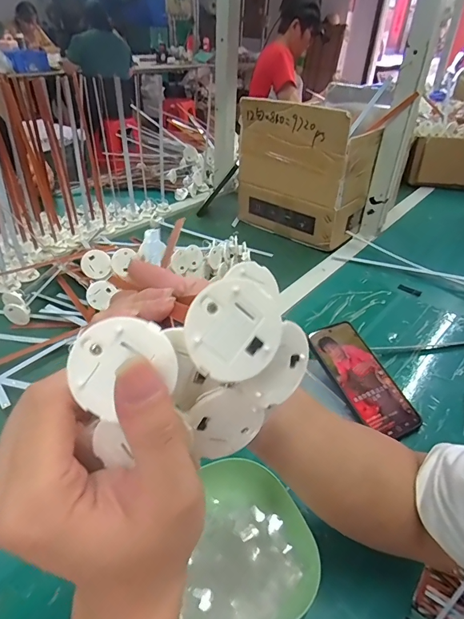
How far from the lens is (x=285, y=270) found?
83.5 centimetres

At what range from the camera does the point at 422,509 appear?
0.29 metres

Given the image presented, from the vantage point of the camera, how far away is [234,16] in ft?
3.01

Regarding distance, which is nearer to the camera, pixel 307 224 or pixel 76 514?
pixel 76 514

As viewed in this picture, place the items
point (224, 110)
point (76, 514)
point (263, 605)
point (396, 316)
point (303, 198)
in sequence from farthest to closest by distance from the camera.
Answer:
point (224, 110), point (303, 198), point (396, 316), point (263, 605), point (76, 514)

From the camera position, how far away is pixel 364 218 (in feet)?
2.90

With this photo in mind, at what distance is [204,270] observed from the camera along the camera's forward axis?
2.232ft

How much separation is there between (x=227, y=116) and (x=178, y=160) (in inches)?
9.34

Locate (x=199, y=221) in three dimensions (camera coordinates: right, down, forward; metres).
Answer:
(-0.082, -0.224, 0.969)

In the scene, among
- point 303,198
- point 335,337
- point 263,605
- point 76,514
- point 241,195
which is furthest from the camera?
point 241,195

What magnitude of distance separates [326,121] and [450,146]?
66.2 centimetres

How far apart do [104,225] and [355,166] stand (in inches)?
21.74

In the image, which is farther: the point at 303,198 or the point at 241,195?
the point at 241,195

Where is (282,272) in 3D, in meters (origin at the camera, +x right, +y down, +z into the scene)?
(0.109, -0.082, 0.834)

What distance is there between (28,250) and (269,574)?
710mm

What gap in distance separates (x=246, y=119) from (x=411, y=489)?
771 millimetres

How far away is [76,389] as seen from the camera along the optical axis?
0.450 feet

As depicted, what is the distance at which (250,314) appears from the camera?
0.15 metres

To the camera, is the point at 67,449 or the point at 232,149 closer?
the point at 67,449

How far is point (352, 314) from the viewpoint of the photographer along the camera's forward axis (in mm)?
653

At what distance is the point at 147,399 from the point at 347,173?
72.2cm

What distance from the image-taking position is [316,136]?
73.9 cm

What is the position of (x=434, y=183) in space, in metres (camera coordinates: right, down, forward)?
(0.649, -0.402, 1.223)
